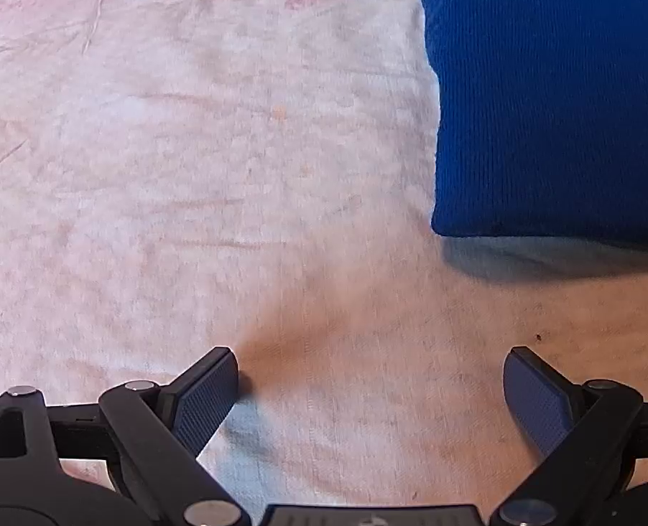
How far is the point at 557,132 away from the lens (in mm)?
173

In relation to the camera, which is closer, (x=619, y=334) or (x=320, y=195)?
(x=619, y=334)

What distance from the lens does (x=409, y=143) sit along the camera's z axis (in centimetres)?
21.8

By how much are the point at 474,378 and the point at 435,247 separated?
5.1 cm

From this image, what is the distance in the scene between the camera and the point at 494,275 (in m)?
0.178

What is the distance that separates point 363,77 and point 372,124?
1.35 inches

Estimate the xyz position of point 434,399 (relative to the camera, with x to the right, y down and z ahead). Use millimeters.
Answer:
(33, 41, 157)

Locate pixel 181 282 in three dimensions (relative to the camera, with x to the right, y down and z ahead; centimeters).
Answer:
(-5.2, 0.7, 19.3)

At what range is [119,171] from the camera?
0.760 ft

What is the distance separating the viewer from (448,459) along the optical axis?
0.145 meters

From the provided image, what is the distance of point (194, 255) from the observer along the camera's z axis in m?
0.199

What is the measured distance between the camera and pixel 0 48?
12.78 inches

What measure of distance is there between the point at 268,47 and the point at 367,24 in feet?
0.185

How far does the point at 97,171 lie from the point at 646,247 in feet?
0.774

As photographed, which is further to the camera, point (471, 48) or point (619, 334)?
point (471, 48)

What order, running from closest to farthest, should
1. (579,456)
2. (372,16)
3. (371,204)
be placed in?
(579,456), (371,204), (372,16)

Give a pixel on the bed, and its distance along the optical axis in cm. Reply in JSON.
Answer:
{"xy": [126, 108], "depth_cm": 25.7}

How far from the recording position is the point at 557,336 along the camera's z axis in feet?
0.530
